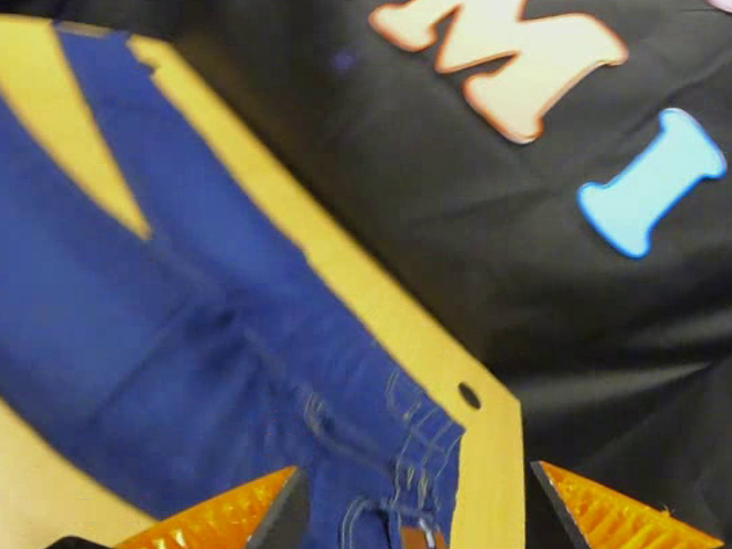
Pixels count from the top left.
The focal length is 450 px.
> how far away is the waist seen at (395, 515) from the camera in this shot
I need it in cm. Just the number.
39.0
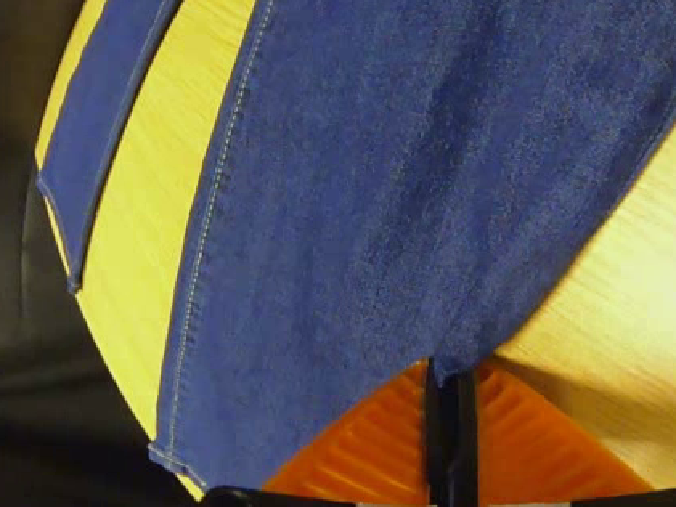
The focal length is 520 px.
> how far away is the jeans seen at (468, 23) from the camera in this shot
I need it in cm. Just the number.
14.8
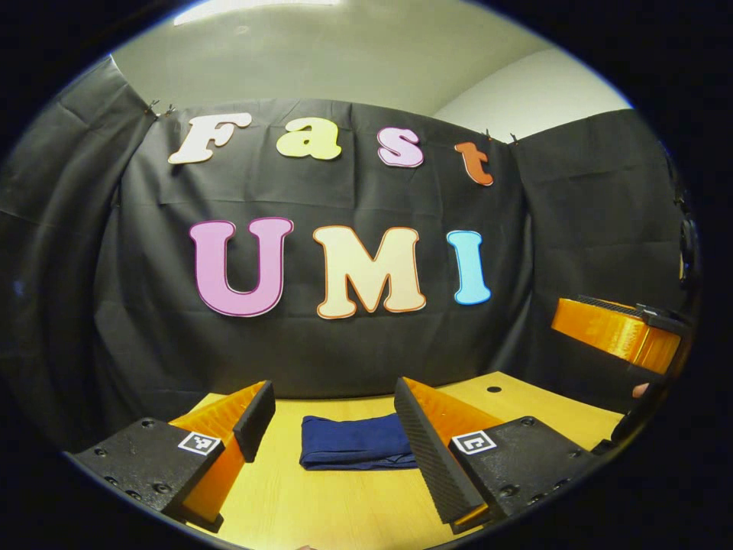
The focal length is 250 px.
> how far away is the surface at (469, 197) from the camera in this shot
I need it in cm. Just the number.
88.1
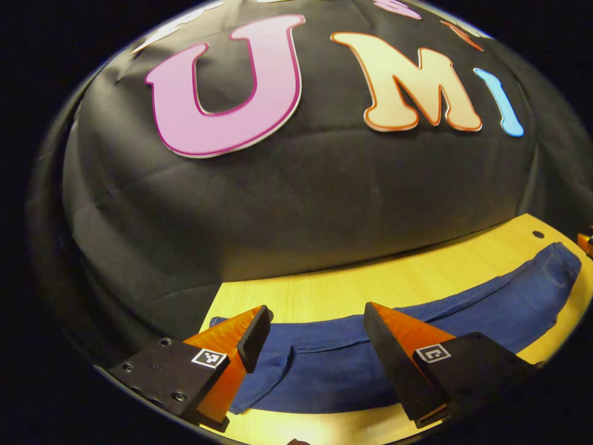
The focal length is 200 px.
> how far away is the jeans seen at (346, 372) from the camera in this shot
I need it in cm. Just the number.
20.1
